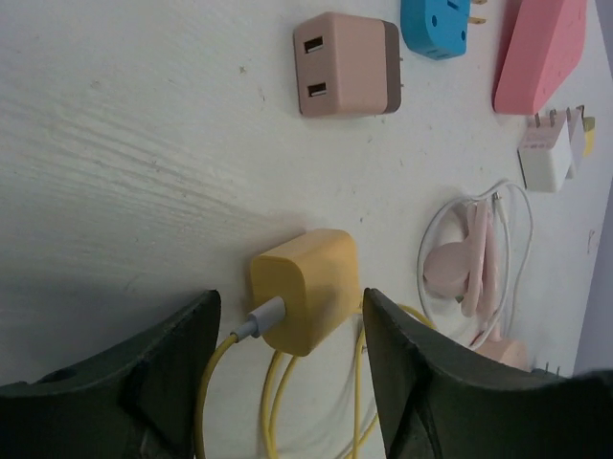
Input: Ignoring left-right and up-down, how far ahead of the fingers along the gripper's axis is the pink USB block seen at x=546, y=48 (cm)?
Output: About 20.9 cm.
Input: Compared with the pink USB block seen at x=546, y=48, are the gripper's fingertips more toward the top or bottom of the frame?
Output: Bottom.
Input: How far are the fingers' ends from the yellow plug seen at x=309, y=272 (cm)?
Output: About 1.7 cm.
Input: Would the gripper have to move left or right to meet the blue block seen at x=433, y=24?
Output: Right.
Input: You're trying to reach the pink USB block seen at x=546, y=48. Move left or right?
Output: Right.
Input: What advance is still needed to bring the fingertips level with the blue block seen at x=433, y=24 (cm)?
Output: About 15.0 cm.
